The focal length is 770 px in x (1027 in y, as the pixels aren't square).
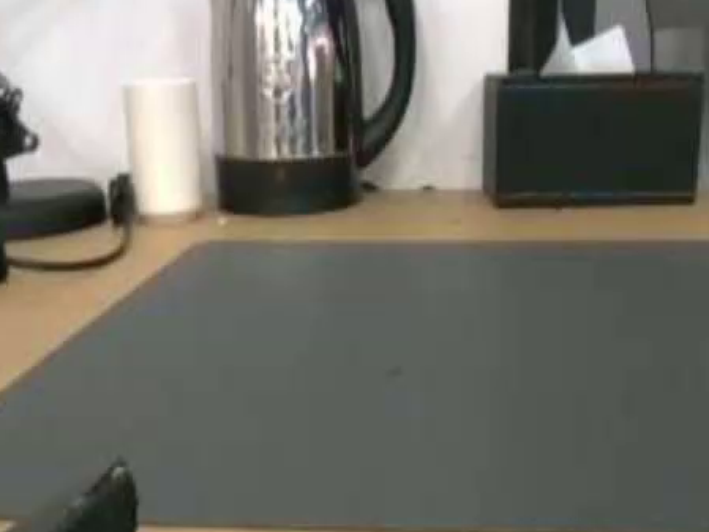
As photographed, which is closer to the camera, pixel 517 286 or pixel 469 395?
pixel 469 395

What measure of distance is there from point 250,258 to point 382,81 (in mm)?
325

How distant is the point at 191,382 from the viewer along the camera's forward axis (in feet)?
1.170

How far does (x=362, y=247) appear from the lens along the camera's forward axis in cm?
60.8

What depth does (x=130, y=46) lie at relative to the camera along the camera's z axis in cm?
91.1

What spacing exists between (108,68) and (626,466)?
78.4 cm

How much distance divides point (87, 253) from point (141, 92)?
13.8 centimetres

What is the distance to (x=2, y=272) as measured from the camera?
557mm

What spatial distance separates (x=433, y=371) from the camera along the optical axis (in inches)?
14.19

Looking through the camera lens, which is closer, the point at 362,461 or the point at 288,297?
the point at 362,461

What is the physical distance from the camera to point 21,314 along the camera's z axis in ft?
1.566

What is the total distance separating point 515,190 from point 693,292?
295 millimetres

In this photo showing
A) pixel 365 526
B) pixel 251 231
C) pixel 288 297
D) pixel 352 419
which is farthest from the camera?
pixel 251 231

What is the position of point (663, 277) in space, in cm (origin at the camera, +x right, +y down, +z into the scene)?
(20.8, 0.7, 50.7)

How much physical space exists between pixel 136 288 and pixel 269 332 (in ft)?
0.444

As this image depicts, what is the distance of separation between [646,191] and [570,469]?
21.41 inches

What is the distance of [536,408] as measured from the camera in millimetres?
318

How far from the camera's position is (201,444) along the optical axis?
0.296 metres

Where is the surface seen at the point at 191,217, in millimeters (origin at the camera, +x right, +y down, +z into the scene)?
(-154, -32, 755)

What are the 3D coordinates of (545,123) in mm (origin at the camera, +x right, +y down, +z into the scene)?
(186, -99, 746)

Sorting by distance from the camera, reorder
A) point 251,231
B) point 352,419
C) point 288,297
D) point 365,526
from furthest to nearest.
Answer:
point 251,231 > point 288,297 > point 352,419 > point 365,526

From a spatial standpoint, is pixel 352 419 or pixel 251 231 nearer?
pixel 352 419

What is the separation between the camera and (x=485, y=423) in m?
0.306
